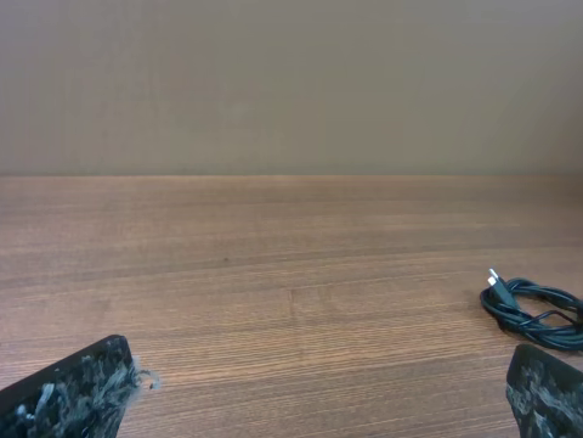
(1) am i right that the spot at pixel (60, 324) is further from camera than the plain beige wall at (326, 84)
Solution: no
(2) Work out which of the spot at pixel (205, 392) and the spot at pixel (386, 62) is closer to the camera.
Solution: The spot at pixel (205, 392).
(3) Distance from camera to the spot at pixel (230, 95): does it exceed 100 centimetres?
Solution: no
